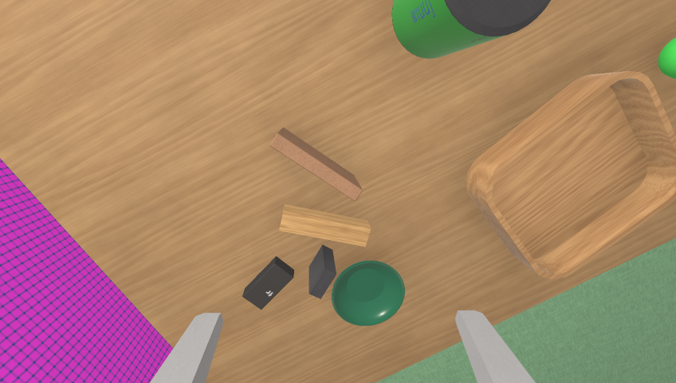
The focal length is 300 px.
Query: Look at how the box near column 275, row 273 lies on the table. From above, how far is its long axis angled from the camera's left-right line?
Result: 46 degrees
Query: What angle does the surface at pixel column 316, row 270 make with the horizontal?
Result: 90 degrees
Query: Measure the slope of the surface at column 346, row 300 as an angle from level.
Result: 29 degrees
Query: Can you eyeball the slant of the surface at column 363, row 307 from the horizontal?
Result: 29 degrees
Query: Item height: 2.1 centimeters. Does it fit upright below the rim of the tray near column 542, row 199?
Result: yes
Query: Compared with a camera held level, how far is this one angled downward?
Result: 72 degrees
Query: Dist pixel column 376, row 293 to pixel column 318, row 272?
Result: 9.5 centimeters
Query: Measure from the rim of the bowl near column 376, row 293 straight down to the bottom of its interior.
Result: 1.8 centimeters
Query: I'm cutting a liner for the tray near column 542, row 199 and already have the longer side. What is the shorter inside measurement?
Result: 14.4 centimeters
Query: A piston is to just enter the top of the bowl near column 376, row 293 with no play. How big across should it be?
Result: 7.8 centimeters
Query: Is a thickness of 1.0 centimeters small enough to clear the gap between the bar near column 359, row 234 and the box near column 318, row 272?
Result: yes
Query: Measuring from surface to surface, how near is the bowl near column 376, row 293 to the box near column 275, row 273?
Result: 4.3 centimeters
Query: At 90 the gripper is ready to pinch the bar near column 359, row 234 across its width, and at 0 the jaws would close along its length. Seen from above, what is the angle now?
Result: 14 degrees
